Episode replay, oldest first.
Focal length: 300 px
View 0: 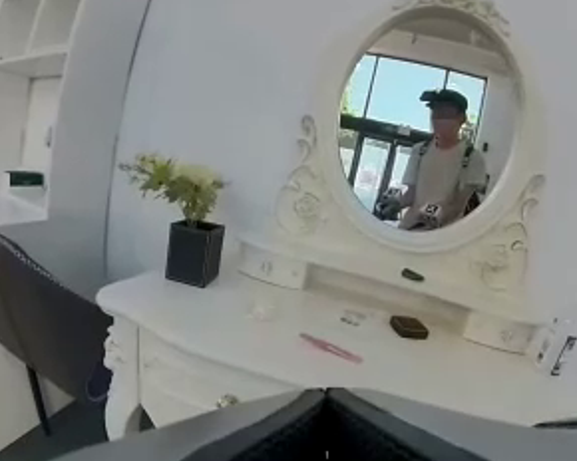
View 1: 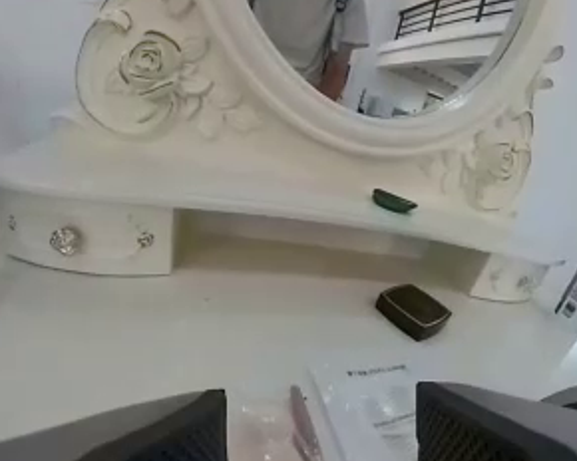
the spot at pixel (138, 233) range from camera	249 millimetres
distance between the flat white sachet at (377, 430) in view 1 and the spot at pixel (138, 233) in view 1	242 millimetres
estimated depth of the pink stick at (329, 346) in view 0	467 millimetres
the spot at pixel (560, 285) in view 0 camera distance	587 millimetres
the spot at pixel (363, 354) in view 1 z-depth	236 millimetres
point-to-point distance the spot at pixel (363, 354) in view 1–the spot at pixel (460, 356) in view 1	110 millimetres
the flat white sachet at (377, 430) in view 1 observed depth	169 millimetres
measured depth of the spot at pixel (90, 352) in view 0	531 millimetres
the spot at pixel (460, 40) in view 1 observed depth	3621 millimetres
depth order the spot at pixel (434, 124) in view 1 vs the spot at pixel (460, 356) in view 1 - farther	the spot at pixel (434, 124) in view 1
